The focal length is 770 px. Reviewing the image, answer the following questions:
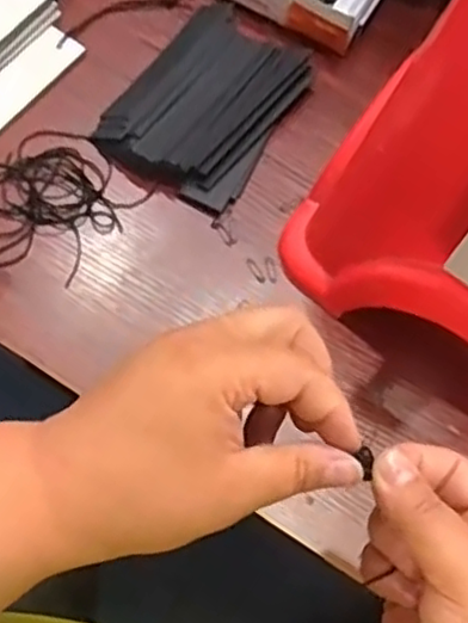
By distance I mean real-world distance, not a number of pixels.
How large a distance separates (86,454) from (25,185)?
0.992ft

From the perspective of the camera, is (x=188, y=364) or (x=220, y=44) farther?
(x=220, y=44)

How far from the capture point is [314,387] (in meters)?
0.282

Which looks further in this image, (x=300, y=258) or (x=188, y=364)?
(x=300, y=258)

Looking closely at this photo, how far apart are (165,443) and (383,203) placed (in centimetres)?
24.0

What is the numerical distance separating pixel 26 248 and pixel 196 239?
111 mm

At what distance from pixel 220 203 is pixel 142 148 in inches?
2.42

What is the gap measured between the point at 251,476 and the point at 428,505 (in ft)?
0.216

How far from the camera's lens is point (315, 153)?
1.878 feet

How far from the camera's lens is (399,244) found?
448mm

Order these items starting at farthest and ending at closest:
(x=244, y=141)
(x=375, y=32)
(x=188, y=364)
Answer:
(x=375, y=32)
(x=244, y=141)
(x=188, y=364)

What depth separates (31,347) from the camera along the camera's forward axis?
0.476 m

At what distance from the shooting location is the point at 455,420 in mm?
484

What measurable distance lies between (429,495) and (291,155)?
33.4 centimetres

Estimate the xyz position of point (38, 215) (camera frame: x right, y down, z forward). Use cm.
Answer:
(-12.9, -6.1, 51.3)

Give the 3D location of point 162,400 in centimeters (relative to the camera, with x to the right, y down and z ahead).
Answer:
(-2.4, 3.1, 26.0)

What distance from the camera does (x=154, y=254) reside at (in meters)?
0.514

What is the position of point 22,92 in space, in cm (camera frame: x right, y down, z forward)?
(-14.8, -14.8, 55.5)

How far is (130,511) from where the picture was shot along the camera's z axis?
0.265 meters

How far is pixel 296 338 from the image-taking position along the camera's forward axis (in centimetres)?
29.5

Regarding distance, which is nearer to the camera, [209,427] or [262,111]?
[209,427]

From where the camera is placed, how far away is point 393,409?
47.6 centimetres

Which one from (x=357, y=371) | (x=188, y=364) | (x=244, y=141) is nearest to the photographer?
(x=188, y=364)
